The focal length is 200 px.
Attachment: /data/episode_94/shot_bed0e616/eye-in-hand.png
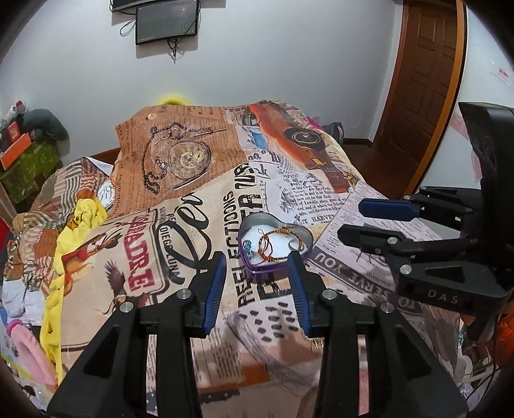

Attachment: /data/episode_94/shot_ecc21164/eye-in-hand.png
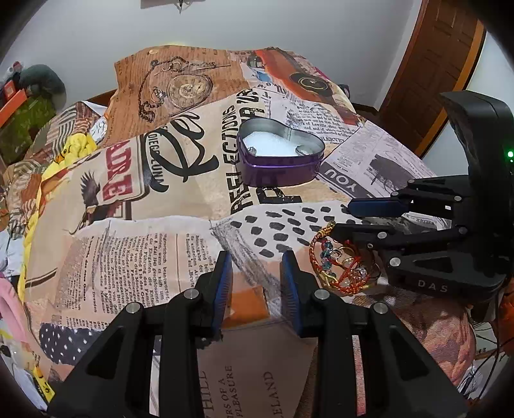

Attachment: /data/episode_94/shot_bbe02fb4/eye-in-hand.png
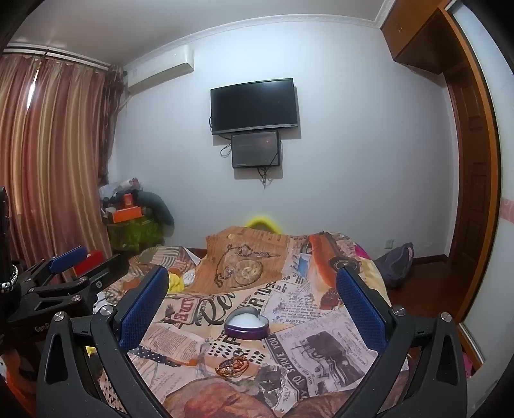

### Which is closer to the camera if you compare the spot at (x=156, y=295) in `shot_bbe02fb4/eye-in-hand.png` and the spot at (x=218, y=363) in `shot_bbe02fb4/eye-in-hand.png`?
The spot at (x=156, y=295) in `shot_bbe02fb4/eye-in-hand.png`

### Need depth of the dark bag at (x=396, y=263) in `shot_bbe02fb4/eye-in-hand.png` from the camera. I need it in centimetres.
124.3 centimetres

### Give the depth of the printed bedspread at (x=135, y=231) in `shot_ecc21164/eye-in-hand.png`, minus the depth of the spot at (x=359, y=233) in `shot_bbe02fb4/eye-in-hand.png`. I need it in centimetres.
-142.1 centimetres

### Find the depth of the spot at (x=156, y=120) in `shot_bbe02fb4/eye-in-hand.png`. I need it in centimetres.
176.6 centimetres

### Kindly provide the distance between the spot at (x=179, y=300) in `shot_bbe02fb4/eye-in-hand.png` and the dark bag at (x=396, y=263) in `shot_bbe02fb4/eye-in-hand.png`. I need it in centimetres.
157.2 centimetres

